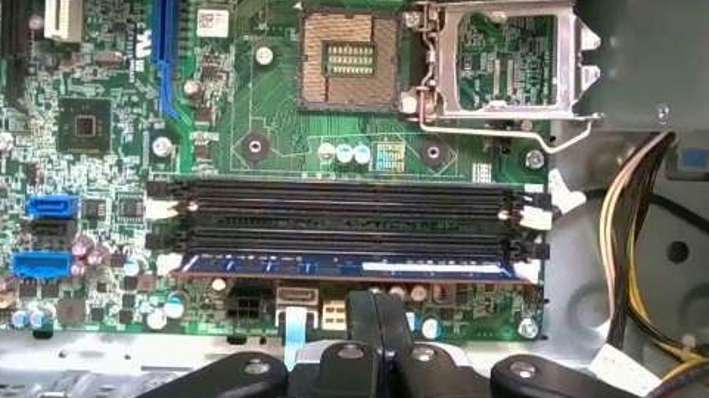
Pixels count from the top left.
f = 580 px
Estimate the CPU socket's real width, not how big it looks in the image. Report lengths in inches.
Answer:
1.6in
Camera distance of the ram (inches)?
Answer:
9.0in
